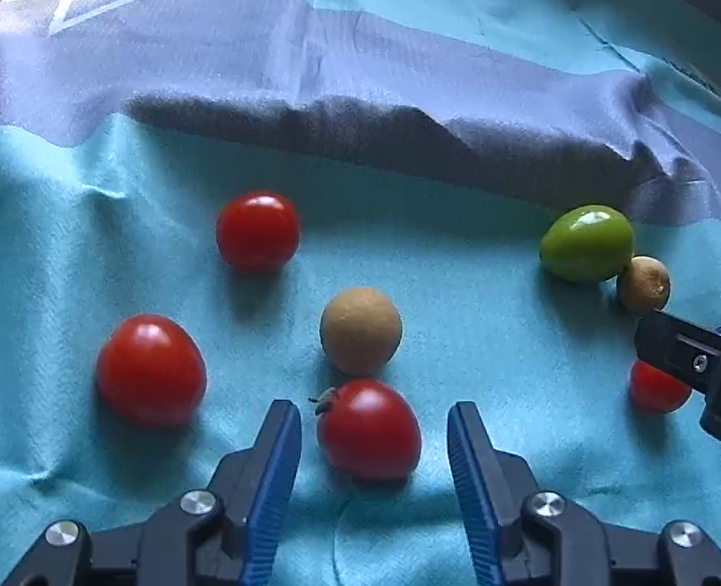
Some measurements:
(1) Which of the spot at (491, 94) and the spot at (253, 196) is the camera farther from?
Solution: The spot at (491, 94).
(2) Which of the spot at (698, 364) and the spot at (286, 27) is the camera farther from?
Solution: The spot at (286, 27).
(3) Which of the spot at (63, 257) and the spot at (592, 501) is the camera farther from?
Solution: The spot at (592, 501).
